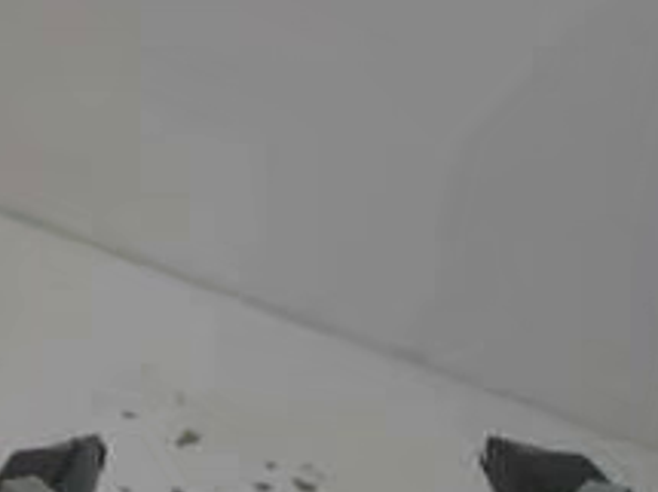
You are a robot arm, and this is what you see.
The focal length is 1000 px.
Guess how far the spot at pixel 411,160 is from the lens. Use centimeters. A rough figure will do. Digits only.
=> 53
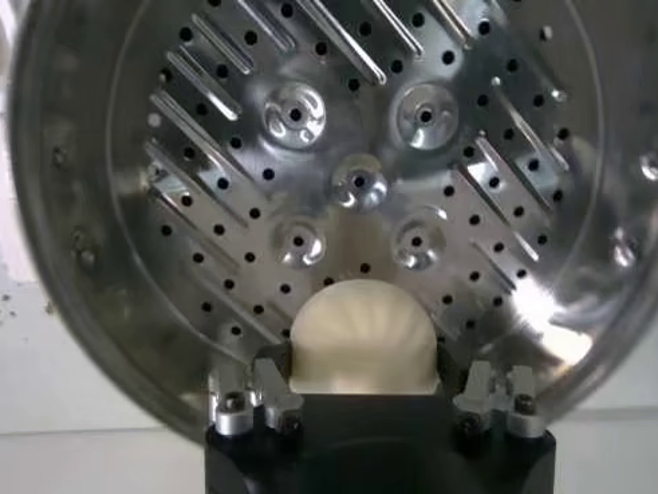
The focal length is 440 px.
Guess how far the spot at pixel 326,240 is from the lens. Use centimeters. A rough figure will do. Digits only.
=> 27
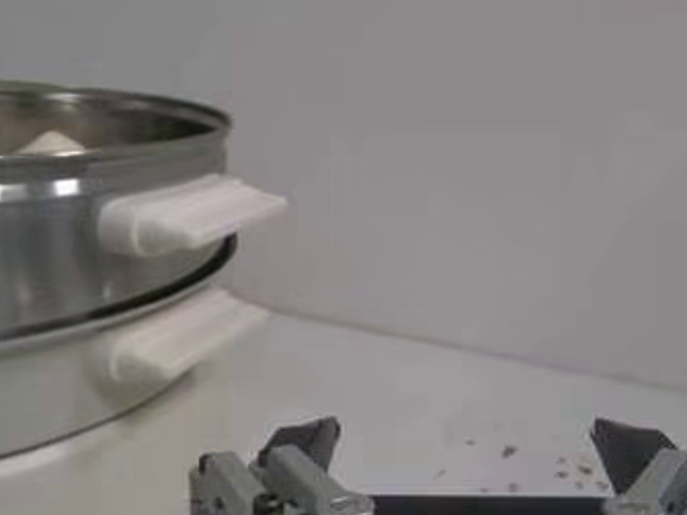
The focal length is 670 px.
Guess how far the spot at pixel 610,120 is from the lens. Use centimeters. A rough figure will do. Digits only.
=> 52
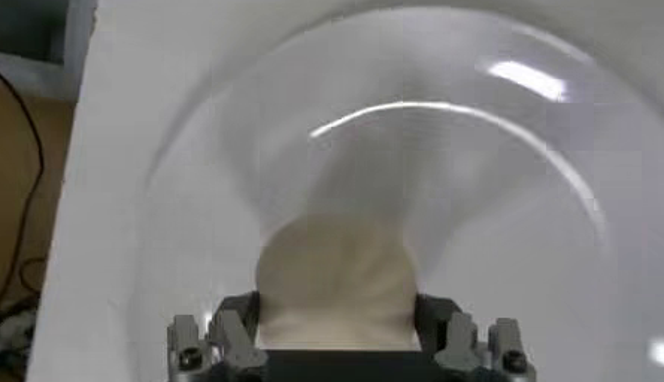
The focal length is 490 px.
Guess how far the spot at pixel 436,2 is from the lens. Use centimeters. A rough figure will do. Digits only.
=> 27
